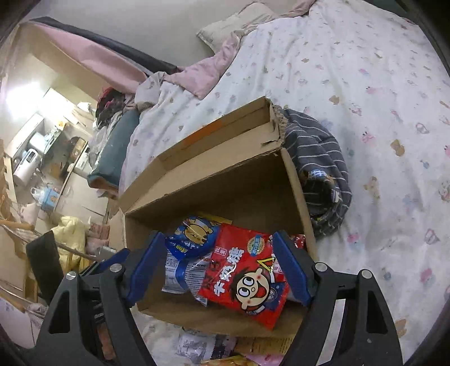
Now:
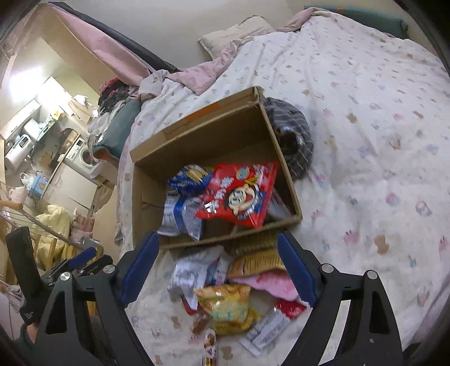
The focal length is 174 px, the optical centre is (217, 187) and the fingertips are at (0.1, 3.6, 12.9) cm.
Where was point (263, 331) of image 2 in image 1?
out of view
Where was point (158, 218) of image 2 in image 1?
[160, 278]
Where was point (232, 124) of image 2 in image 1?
[242, 172]
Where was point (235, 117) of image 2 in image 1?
[247, 166]
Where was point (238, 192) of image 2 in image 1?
[249, 279]
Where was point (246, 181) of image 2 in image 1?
[259, 262]
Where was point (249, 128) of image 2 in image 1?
[265, 174]
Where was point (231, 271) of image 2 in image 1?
[239, 346]
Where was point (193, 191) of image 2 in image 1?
[195, 254]
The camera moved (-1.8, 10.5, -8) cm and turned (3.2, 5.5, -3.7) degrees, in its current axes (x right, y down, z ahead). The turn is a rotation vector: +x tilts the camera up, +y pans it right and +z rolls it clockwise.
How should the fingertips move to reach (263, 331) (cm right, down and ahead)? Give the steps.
Match in image 1: out of view, so can't triangulate
Depth ≈ 16.7 cm
Right of the camera ≈ 6.1 cm
Down from the camera ≈ 19.5 cm
Offset = (right, down, depth) − fingertips = (6.1, 19.5, 16.7) − (0.1, 3.6, 12.9) = (6.0, 15.9, 3.8) cm
If I closed now, would that point be between the fingertips? no
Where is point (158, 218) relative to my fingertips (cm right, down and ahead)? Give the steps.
Match in image 1: (160, 278)
Lens distortion: too large to triangulate
Depth ≈ 36.1 cm
Right of the camera ≈ -13.1 cm
Down from the camera ≈ 6.7 cm
Offset = (right, down, depth) − fingertips = (-13.1, 6.7, 36.1) − (0.1, 3.6, 12.9) = (-13.2, 3.1, 23.2) cm
If I closed now, would that point be between the fingertips? no
